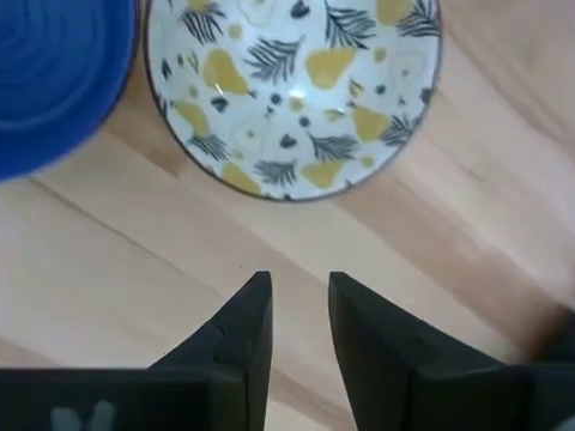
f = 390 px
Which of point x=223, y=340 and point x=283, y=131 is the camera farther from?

point x=283, y=131

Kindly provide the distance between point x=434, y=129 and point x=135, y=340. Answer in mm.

214 mm

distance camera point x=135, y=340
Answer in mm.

229 mm

